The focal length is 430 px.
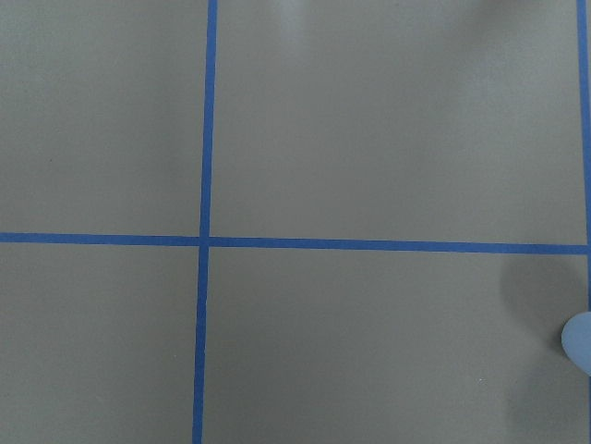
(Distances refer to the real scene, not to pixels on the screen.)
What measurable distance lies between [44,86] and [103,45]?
7.6 cm

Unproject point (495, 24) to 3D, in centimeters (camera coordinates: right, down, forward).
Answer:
(21.2, -21.3, 45.5)

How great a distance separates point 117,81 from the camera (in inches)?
17.87

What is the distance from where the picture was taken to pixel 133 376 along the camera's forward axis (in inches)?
17.10

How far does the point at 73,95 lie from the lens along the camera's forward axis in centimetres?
45.3

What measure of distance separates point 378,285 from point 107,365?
0.941ft

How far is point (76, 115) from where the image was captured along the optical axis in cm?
45.2

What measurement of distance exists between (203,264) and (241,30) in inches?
9.82

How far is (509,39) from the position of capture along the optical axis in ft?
1.490

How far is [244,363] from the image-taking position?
0.435m

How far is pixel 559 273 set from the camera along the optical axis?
43.8cm

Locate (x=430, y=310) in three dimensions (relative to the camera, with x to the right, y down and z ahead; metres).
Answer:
(0.137, 0.087, 0.437)

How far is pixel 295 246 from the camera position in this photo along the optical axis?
1.450 ft

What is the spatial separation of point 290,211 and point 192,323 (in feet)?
0.497

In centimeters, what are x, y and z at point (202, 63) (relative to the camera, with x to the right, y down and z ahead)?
(-9.9, -17.0, 45.5)

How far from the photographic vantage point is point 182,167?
1.469ft

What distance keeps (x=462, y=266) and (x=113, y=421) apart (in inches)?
15.22

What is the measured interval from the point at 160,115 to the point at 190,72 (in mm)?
55
